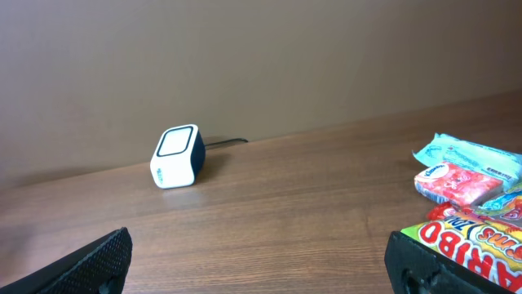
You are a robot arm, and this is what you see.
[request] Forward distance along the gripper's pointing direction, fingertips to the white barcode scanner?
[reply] 38.5 centimetres
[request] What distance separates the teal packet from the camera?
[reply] 34.0 centimetres
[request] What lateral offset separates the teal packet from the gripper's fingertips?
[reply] 29.6 centimetres right
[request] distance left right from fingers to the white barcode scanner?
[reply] 15.9 centimetres left
